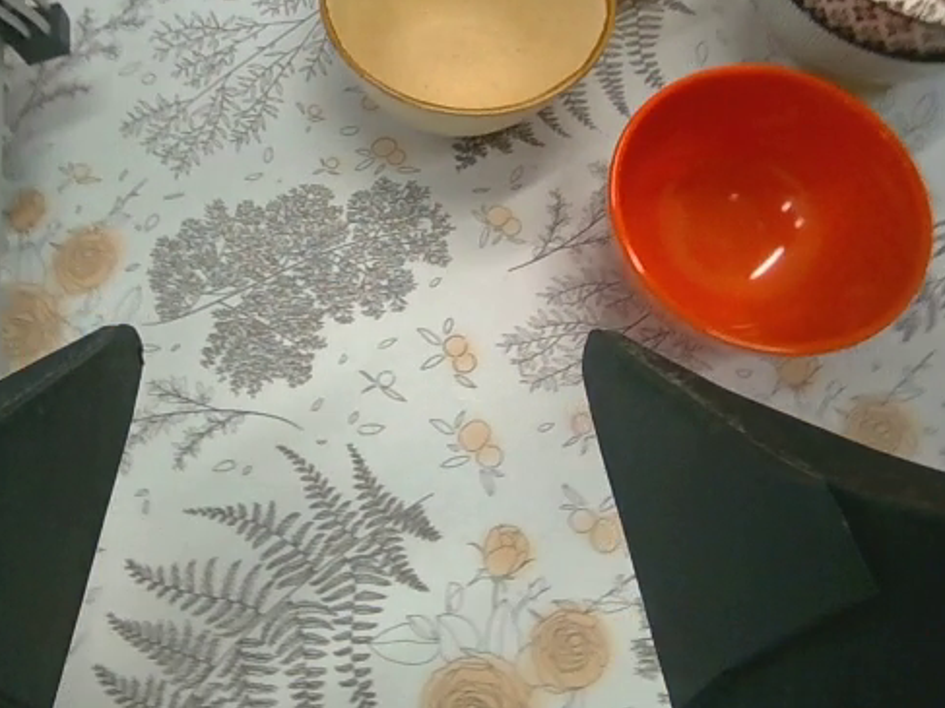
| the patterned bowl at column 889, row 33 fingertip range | 9.8 inches. |
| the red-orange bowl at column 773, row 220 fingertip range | 9.1 inches. |
